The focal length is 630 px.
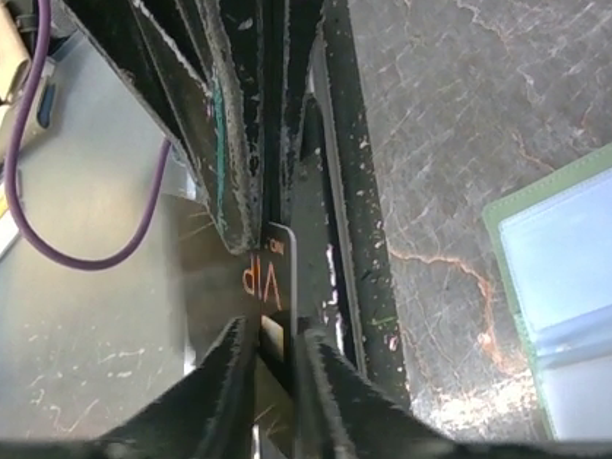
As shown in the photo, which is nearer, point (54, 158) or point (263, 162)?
point (263, 162)

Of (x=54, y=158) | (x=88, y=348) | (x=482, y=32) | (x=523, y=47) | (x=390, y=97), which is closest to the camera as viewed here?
(x=523, y=47)

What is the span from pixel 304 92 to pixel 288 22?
1.5 cm

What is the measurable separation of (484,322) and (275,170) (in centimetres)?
19.4

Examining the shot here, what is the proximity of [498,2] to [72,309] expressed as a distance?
0.412 metres

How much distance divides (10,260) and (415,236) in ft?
1.651

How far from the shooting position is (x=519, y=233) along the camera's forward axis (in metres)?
0.291

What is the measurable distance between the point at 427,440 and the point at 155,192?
0.458 metres

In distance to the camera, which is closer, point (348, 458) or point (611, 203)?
point (348, 458)

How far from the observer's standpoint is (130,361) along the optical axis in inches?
17.98

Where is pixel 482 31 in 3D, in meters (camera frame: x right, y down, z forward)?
(0.098, -0.110, 0.360)

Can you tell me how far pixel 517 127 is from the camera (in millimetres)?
322

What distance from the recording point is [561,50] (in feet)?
1.056

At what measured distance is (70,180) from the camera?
63.9 centimetres

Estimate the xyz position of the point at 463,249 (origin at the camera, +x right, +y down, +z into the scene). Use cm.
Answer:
(7.8, 1.0, 31.6)

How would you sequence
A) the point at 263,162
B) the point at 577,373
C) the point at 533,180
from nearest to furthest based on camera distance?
the point at 263,162 → the point at 577,373 → the point at 533,180

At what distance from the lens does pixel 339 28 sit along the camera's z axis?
1.468 feet

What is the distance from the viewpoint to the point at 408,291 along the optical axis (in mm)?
326

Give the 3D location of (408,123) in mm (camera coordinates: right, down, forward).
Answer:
(59, -61, 370)

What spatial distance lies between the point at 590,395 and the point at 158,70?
7.97 inches

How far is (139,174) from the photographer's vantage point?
54.9 cm

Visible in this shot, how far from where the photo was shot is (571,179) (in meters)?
0.287

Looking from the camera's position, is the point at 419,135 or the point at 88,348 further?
the point at 88,348
